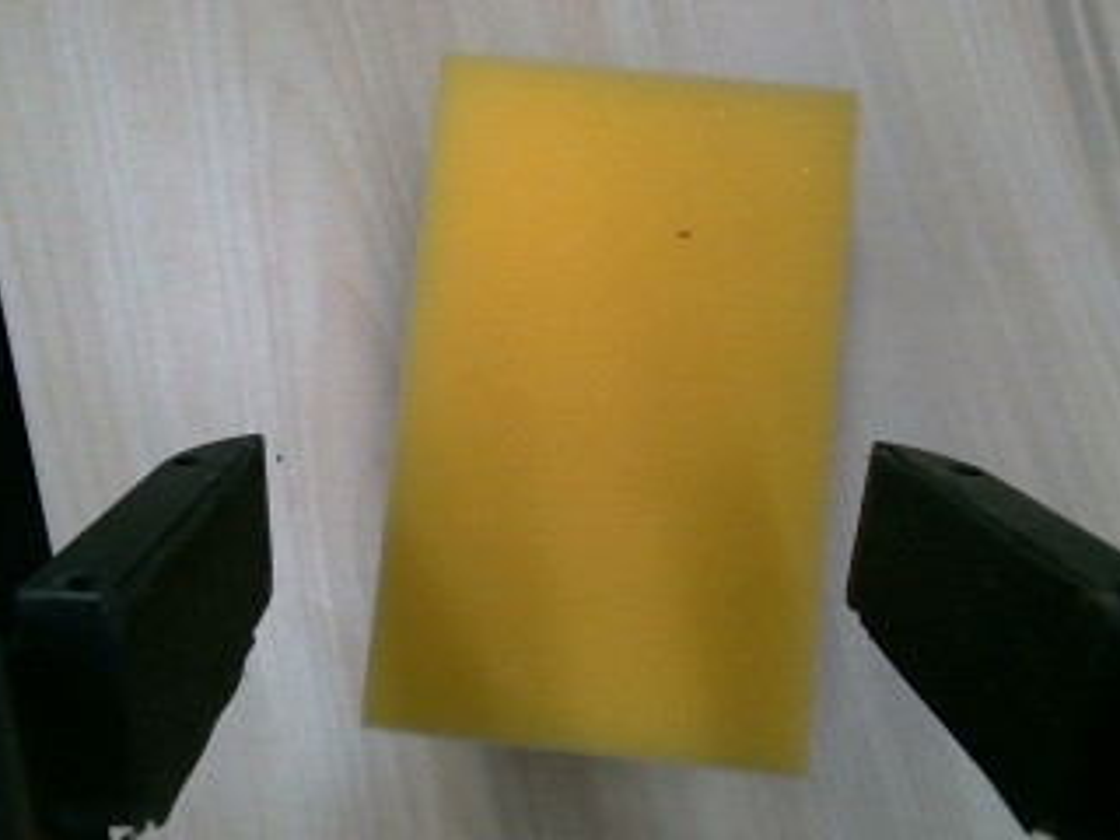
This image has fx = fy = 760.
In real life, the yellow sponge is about 10.8 centimetres long.
